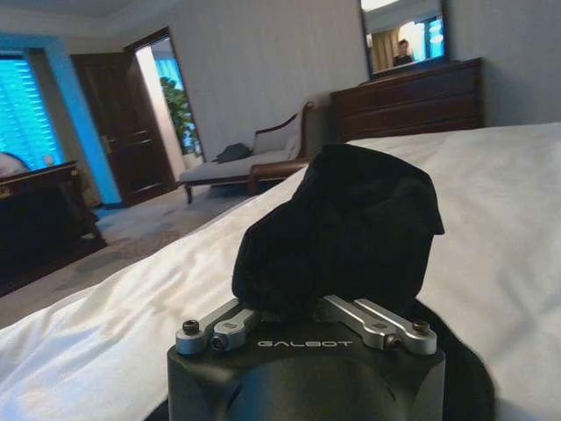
Question: How far does the surface at (85, 322) lie from the point of view of this shot? Tell me briefly.
Answer: The camera is 0.52m from the surface at (85, 322).

Question: Determine whether the surface at (444, 139) is positioned farther from the camera than the surface at (236, 142). Answer yes or no.
Answer: no

Question: Given the surface at (263, 172) and the surface at (477, 139), return the one closer to the camera. Tell me briefly.
Answer: That's the surface at (477, 139).

Question: Guess how far the surface at (27, 20) is from the lens. Tell me briefly.
Answer: It's 3.78m away.

